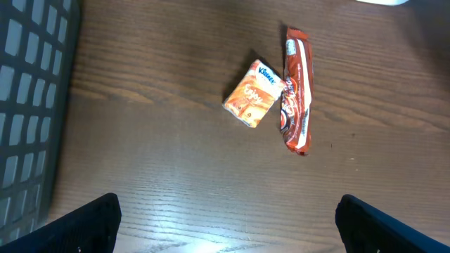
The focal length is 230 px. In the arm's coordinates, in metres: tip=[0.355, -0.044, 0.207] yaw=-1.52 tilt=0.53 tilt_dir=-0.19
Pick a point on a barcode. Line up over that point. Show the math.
Barcode: pixel (306, 112)
Spot straight below the gripper: (204, 161)
Offset right in the image ≈ 0.133 m
Offset up in the image ≈ 0.065 m
Image right, in the arm's axes = (cos(yaw), sin(yaw)) = (cos(-1.52), sin(-1.52)) = (0.051, -0.999)
Image up, in the arm's axes = (-sin(yaw), cos(yaw)) = (0.999, 0.051)
Move = offset right × image right + offset up × image up = 0.133 × (0.051, -0.999) + 0.065 × (0.999, 0.051) = (0.072, -0.130) m
Target = tip + move = (0.355, -0.044) + (0.072, -0.130) = (0.427, -0.174) m
Length of the move = √(0.072² + (-0.130)²) = 0.149 m
Lined up before the move (within 0.02 m)? 0.149 ≥ 0.02, so no
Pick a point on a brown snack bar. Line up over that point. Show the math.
Brown snack bar: pixel (297, 92)
Spot straight below the gripper: (204, 161)
Offset right in the image ≈ 0.122 m
Offset up in the image ≈ 0.093 m
Image right, in the arm's axes = (cos(yaw), sin(yaw)) = (cos(-1.52), sin(-1.52)) = (0.051, -0.999)
Image up, in the arm's axes = (-sin(yaw), cos(yaw)) = (0.999, 0.051)
Move = offset right × image right + offset up × image up = 0.122 × (0.051, -0.999) + 0.093 × (0.999, 0.051) = (0.099, -0.117) m
Target = tip + move = (0.355, -0.044) + (0.099, -0.117) = (0.454, -0.161) m
Length of the move = √(0.099² + (-0.117)²) = 0.153 m
Lined up before the move (within 0.02 m)? 0.153 ≥ 0.02, so no
